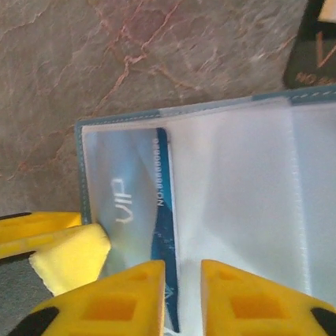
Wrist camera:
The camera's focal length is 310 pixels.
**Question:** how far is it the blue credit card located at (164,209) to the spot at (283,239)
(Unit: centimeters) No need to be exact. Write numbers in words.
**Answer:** Five centimetres

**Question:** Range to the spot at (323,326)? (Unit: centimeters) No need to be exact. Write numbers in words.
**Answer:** Six centimetres

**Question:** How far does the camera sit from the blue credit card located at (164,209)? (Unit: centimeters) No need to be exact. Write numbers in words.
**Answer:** Twelve centimetres

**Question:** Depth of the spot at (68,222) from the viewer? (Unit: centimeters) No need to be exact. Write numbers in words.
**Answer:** Seventeen centimetres

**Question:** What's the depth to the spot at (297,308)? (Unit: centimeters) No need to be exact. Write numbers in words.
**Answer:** Six centimetres

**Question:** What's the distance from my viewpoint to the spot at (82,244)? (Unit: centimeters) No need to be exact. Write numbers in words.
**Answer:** Fourteen centimetres

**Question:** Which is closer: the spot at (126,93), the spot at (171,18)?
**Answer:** The spot at (171,18)

